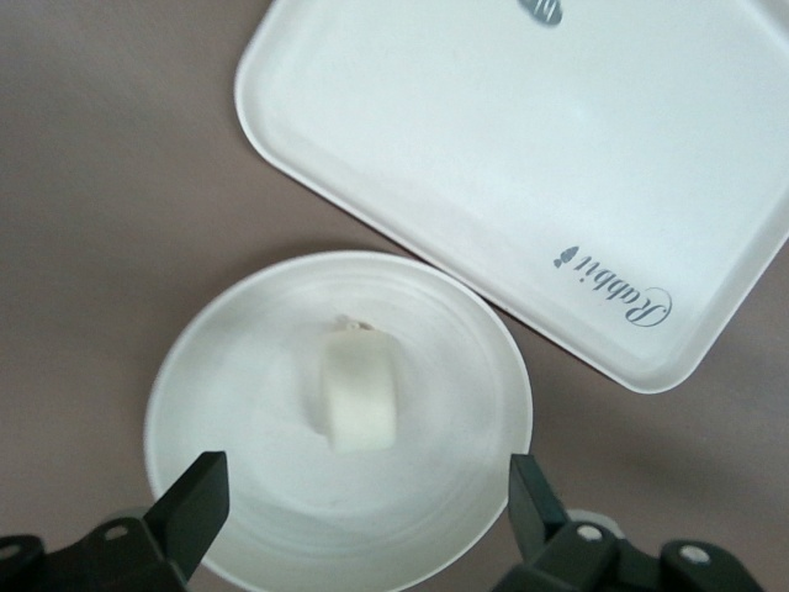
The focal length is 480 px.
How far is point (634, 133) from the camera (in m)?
0.263
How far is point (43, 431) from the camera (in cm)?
24.2
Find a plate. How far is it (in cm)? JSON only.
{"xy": [327, 521], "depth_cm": 28.3}
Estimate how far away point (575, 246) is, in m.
0.272
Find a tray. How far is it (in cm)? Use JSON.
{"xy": [582, 157], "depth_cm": 26.1}
